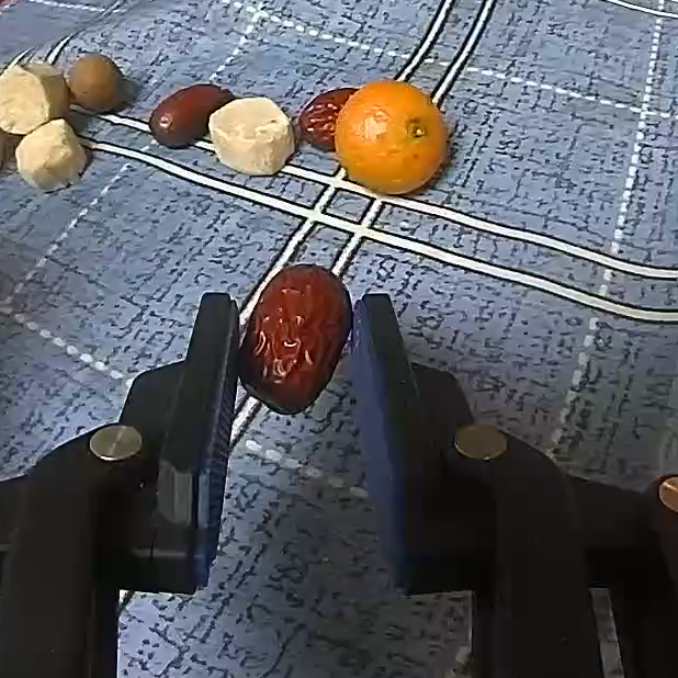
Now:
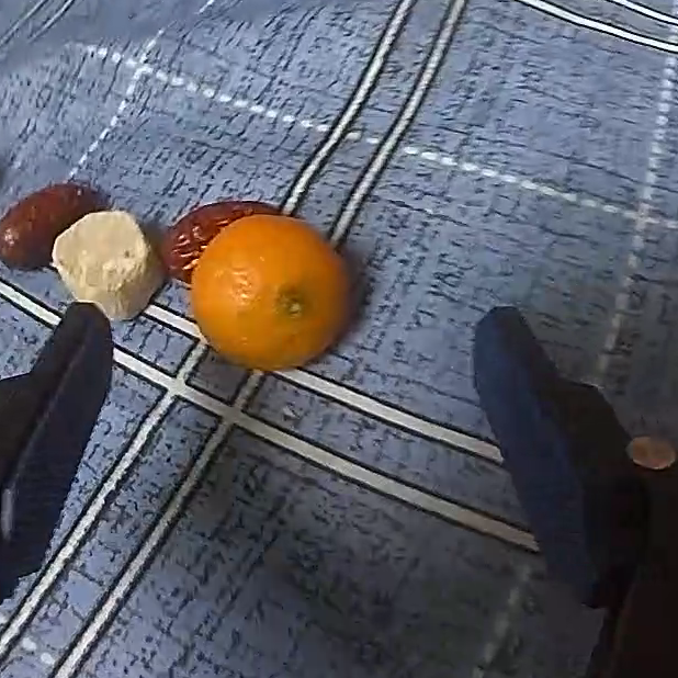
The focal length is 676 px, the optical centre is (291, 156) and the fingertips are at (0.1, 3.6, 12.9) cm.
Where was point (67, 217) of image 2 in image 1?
[217, 102]
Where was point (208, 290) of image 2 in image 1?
[350, 127]
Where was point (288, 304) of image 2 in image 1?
[414, 129]
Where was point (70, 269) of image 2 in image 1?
[228, 131]
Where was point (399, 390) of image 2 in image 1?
[485, 209]
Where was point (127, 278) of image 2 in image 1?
[275, 136]
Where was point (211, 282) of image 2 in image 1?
[353, 120]
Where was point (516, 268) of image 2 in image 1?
[558, 138]
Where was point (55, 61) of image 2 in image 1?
[184, 7]
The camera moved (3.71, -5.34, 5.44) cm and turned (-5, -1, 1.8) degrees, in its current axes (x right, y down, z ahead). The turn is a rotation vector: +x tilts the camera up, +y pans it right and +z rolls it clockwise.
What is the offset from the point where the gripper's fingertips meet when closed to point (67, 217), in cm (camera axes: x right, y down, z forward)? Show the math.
Same point in image 1: (217, 102)
Lens distortion: small
Corrected for the turn = (217, 102) rotated by (5, 1, -1.8) degrees = (226, 44)
Disparity in y = 44 − 217 = -173 px
Pixels from centre = 44 − 156 = -112 px
Depth = (focal length × move down − pixels from centre × move ahead) / disparity = (676 × (-5.34) − (-112) × 5.44) / (-173) = (-3609.84 − (-609.28)) / (-173) = -3000.56 / (-173) = 17.3 cm
Right of the camera ≈ -6.0 cm
Down from the camera ≈ 1.6 cm
Offset = (right, down, depth) − fingertips = (-6.0, 1.6, 17.3) − (0.1, 3.6, 12.9) = (-6.1, -2.0, 4.4) cm
If I closed now, would that point be between the fingertips? no
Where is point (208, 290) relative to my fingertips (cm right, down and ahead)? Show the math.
Same point in image 1: (350, 127)
Lens distortion: small
Corrected for the turn = (350, 127) rotated by (5, 1, -1.8) degrees = (361, 65)
Disparity in y = 65 − 290 = -225 px
Pixels from centre = 65 − 156 = -91 px
Depth = (focal length × move down − pixels from centre × move ahead) / disparity = (676 × (-5.34) − (-91) × 5.44) / (-225) = (-3609.84 − (-495.04)) / (-225) = -3114.8 / (-225) = 13.8 cm
Right of the camera = (x − centre x) × depth / focal length = (208 − 291) × 13.8 / 676 = -1.7 cm
Down from the camera = (y − centre y) × depth / focal length = (290 − 156) × 13.8 / 676 = 2.7 cm
Offset = (right, down, depth) − fingertips = (-1.7, 2.7, 13.8) − (0.1, 3.6, 12.9) = (-1.8, -0.9, 0.9) cm
If I closed now, would that point be between the fingertips? maybe
